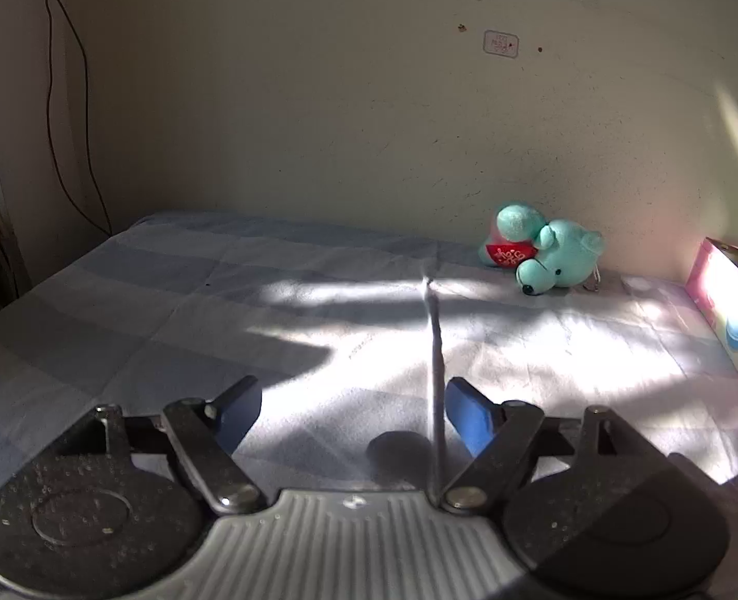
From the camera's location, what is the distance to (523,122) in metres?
0.331

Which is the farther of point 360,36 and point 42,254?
point 42,254

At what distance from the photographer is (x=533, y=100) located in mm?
316

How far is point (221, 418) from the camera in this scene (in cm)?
10.4

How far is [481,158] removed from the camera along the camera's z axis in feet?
1.183

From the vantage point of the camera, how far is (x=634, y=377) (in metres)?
0.228

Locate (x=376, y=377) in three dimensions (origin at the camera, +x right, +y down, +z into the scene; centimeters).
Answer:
(0.5, 4.6, 22.7)

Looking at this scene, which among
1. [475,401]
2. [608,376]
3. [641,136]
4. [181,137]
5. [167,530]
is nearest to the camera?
[167,530]

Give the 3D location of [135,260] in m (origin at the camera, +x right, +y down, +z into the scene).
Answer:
(-0.232, -0.039, 0.333)

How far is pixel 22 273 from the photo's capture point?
1.237 feet

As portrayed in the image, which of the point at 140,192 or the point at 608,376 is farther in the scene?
the point at 140,192

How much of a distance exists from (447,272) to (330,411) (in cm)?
18.9

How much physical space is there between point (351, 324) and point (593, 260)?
220 millimetres

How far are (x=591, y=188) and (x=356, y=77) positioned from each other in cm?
26.9

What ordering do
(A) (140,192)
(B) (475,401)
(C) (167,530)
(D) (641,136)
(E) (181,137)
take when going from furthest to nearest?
(A) (140,192) → (E) (181,137) → (D) (641,136) → (B) (475,401) → (C) (167,530)

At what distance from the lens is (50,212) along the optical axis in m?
0.405

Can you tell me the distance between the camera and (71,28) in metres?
0.310

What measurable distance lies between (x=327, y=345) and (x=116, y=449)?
182mm

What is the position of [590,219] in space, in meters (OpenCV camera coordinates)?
(0.243, -0.087, 0.368)

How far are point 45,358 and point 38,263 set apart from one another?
0.316 meters

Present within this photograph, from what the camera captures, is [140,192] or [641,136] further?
[140,192]

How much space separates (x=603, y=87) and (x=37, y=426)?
539mm

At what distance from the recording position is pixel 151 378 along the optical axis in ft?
0.688
